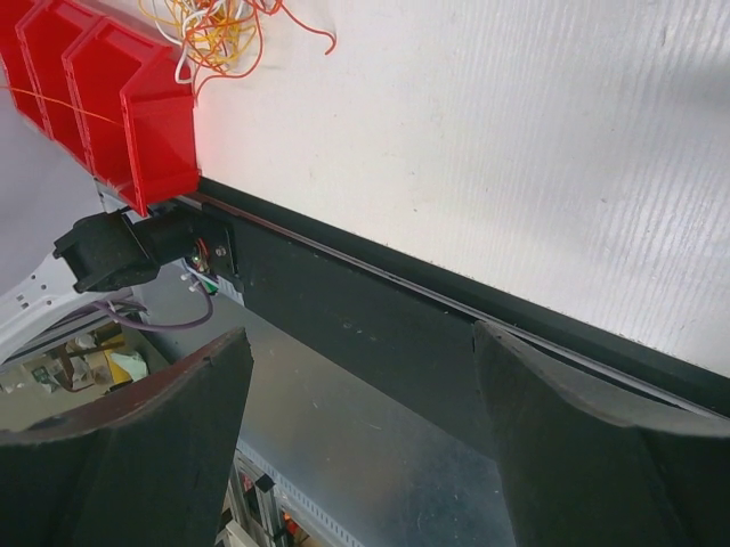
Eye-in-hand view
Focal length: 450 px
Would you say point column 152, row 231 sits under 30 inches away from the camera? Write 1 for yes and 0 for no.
1
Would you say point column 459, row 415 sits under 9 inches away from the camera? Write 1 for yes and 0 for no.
0
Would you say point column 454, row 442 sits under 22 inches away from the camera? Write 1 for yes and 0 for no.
1
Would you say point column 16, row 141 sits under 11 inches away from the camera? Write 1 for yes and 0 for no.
0
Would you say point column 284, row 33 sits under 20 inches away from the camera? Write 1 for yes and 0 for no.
1
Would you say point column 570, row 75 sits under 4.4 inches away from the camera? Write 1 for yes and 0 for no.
0
